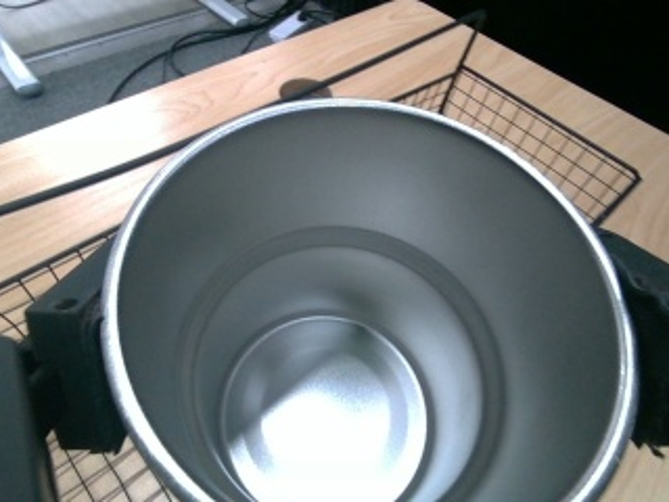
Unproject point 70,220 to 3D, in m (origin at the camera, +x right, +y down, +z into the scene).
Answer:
(-0.179, -0.021, 0.306)

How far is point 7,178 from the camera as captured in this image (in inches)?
12.72

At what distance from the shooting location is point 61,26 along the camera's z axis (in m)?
1.613

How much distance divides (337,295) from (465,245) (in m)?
0.031

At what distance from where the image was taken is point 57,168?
1.093ft

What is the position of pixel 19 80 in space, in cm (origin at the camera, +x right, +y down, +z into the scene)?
(-94.2, -51.0, 134.4)

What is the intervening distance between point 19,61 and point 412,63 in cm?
147.2

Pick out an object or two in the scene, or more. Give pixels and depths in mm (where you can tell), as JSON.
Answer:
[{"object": "basket mesh", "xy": [536, 126]}, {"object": "cup", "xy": [364, 304], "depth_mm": 104}]

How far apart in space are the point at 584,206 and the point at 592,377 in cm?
34.9

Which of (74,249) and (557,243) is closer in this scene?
(557,243)

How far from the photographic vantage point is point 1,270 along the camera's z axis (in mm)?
277

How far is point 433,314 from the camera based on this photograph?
0.099 m

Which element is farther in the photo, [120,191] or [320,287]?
[120,191]

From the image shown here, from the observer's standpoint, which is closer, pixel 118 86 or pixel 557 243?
pixel 557 243

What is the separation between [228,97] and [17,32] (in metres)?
1.652

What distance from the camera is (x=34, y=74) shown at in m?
1.433

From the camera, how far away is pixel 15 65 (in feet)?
4.532

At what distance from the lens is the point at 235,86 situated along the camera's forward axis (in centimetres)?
41.8
